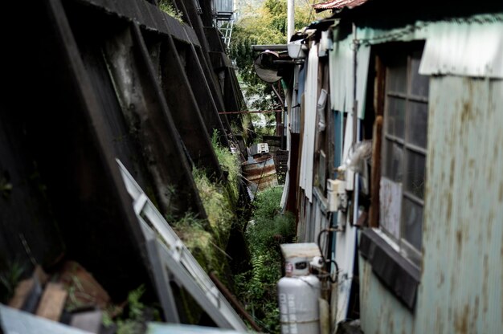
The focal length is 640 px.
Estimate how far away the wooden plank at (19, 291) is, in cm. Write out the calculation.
Edge pixels: (30, 277), (13, 307)
Real size ≈ 20.4 cm
Apparent size = √((30 - 13)² + (307 - 277)²) = 34 px
Distance from the camera = focal length · real size / apparent size = 640 · 20.4 / 34 = 384.0 cm
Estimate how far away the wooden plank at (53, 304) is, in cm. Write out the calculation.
Edge pixels: (59, 283), (47, 318)
Real size ≈ 22.9 cm
Apparent size = √((59 - 47)² + (318 - 283)²) = 37 px
Distance from the camera = focal length · real size / apparent size = 640 · 22.9 / 37 = 396.1 cm
